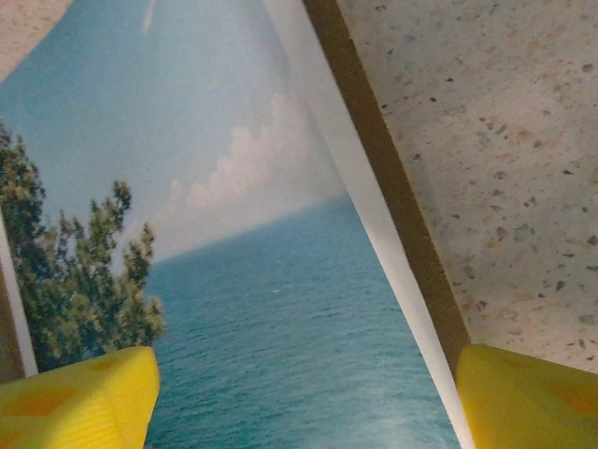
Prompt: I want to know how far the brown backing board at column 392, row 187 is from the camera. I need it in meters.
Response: 0.121

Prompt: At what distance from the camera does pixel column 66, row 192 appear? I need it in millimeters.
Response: 214

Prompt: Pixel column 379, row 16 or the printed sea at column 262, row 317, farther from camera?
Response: printed sea at column 262, row 317

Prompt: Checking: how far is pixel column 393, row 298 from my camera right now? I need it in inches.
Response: 4.9

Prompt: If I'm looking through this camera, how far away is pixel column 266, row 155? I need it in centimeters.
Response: 14.5

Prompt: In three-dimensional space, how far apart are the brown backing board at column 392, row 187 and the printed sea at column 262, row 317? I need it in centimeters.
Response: 7.6

